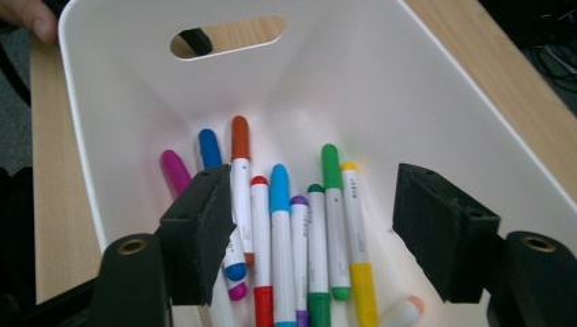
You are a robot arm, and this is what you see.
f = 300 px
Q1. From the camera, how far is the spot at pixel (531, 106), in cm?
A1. That's 37.6 cm.

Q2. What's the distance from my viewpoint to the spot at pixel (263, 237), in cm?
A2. The depth is 22.9 cm.

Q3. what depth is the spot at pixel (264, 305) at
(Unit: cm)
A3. The camera is 20.6 cm from the spot at pixel (264, 305).

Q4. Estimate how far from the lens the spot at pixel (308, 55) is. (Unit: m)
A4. It's 0.245 m away.

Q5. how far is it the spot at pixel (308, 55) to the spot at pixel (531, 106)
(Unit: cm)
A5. It's about 32.3 cm.

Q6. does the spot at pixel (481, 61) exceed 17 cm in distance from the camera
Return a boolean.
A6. true

